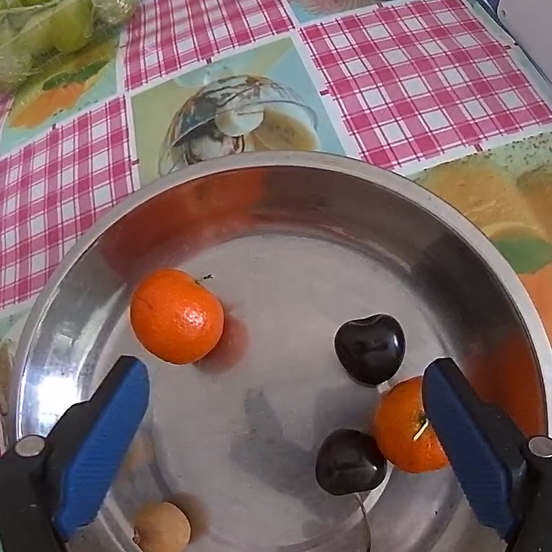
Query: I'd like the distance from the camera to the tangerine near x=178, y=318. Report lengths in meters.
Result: Roughly 0.160m.
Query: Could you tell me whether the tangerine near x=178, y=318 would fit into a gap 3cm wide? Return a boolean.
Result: false
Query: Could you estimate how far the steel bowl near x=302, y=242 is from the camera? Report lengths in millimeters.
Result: I'd say 192mm.
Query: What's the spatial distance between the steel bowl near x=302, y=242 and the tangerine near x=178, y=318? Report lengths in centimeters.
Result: Best guess: 6.7cm.
